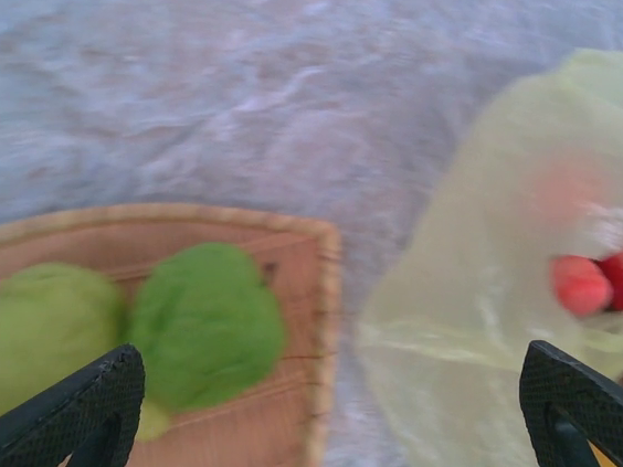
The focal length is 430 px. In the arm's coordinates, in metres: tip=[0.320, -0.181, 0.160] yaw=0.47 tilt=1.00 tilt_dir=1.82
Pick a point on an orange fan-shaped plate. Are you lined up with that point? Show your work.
Orange fan-shaped plate: pixel (295, 269)
Where the gripper would land if it went straight down: (242, 409)
Gap right in the image ≈ 0.021 m
Gap up in the image ≈ 0.071 m
Image right, in the arm's axes = (cos(yaw), sin(yaw)) = (cos(0.47), sin(0.47)) = (0.892, 0.453)
Image up, in the arm's axes = (-sin(yaw), cos(yaw)) = (-0.453, 0.892)
Move = gap right × image right + gap up × image up = 0.021 × (0.892, 0.453) + 0.071 × (-0.453, 0.892) = (-0.013, 0.073) m
Goal = tip + move = (0.320, -0.181) + (-0.013, 0.073) = (0.307, -0.108) m
Length of the move = √((-0.013)² + 0.073²) = 0.074 m
Lined up (within 0.02 m)? 0.074 ≥ 0.02, so no
